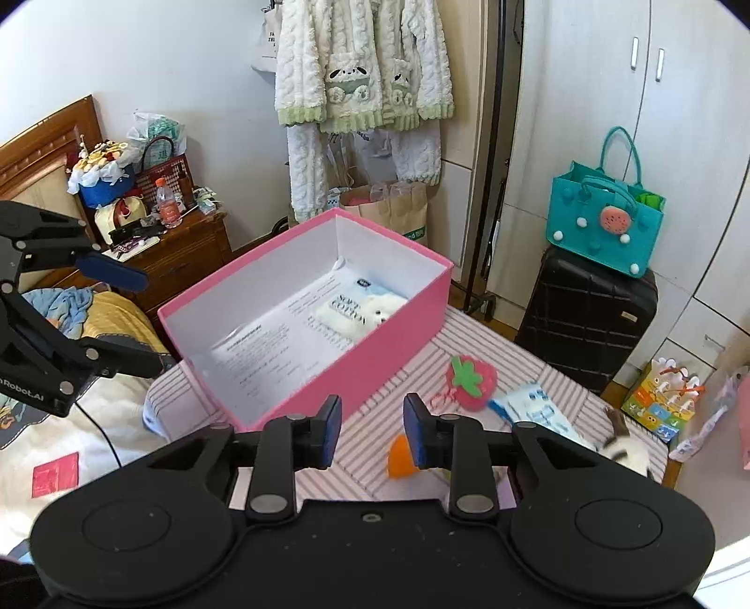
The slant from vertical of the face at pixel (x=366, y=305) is 85°.
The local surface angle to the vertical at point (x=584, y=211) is 3°.
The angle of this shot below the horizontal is 44°.
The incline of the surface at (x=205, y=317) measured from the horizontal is 88°.
